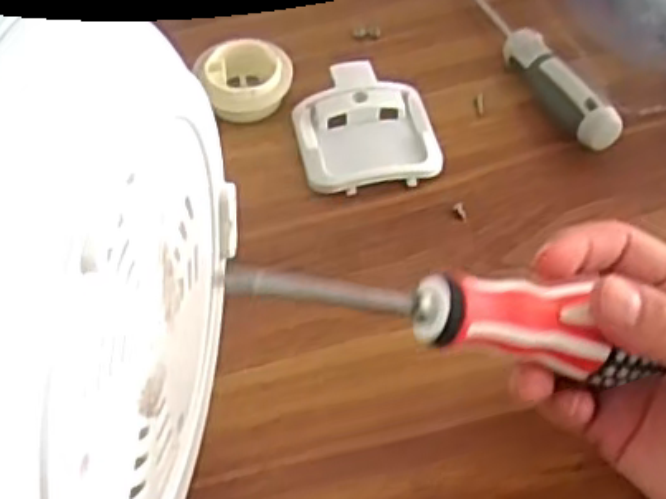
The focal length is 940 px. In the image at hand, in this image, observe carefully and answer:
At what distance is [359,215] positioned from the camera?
479 mm

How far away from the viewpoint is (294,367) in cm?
41.8

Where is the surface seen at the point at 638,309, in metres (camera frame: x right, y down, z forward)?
(0.101, 0.020, 0.310)

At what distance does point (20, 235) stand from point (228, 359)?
0.216 metres

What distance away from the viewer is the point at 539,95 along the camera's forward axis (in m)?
0.514

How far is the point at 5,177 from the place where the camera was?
210 mm

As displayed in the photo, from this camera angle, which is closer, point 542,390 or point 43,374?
point 43,374

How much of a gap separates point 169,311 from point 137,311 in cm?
3.5

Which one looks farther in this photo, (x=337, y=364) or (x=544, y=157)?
(x=544, y=157)

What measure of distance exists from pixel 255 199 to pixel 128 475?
0.223 m

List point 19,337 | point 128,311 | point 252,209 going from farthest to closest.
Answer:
1. point 252,209
2. point 128,311
3. point 19,337

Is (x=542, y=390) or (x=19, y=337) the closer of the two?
(x=19, y=337)

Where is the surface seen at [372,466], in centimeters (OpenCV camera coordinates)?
(1.6, 8.9, 38.5)

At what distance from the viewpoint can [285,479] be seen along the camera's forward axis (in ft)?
1.257

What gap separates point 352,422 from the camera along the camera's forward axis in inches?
15.71

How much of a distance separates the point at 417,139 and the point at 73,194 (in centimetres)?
30.3

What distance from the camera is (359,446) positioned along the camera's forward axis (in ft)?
1.284

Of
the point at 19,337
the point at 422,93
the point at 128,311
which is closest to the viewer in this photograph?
the point at 19,337

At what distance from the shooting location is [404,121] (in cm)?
50.9

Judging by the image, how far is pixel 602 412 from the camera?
37.2 cm

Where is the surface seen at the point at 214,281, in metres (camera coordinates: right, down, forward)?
(-0.046, 0.013, 0.365)

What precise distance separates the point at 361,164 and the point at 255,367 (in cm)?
12.9
